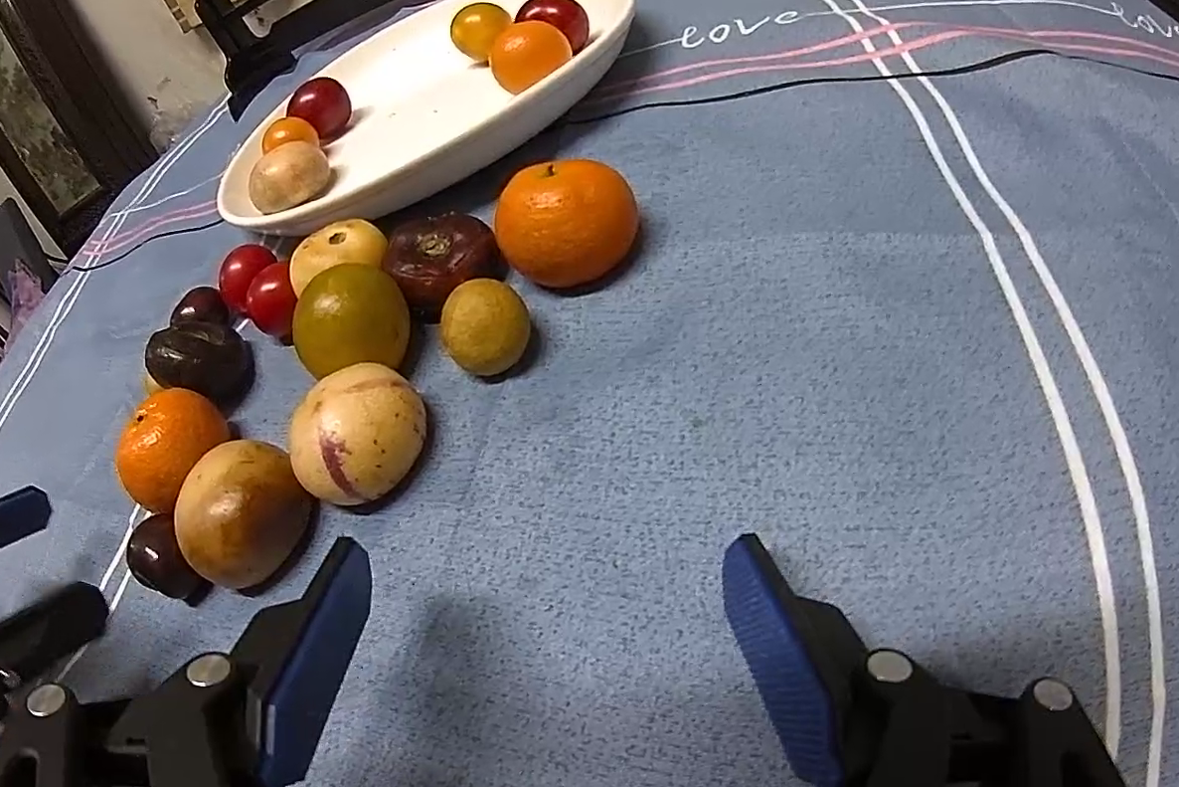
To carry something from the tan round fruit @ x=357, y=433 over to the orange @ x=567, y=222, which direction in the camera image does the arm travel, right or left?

Right.

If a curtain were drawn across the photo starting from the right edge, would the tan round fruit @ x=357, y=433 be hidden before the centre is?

No.

